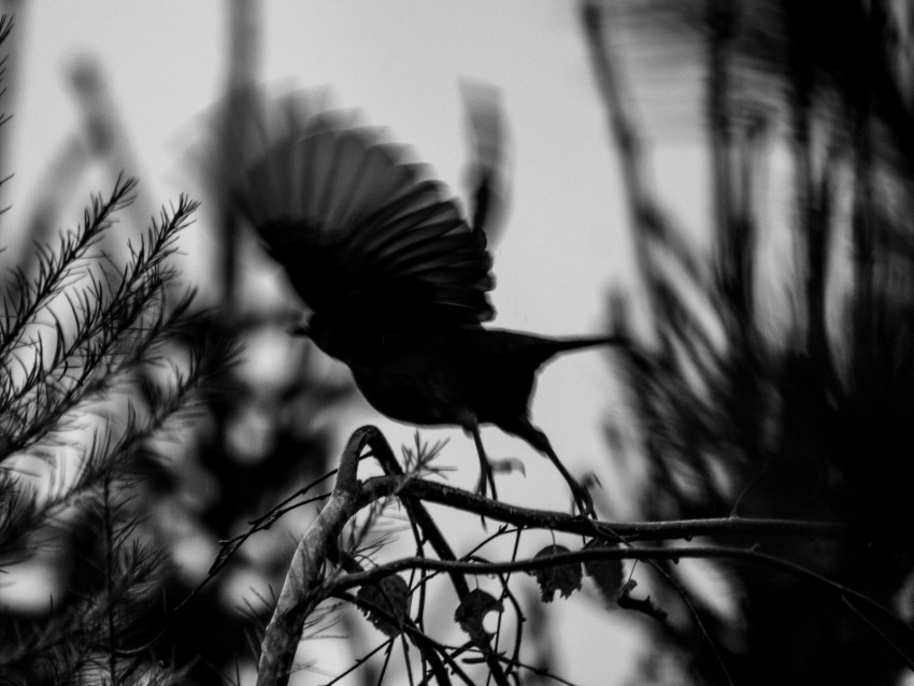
Find the depth of the leaf on branch near x=604, y=573. Tell me briefly. -> Its depth is about 48.6 cm.
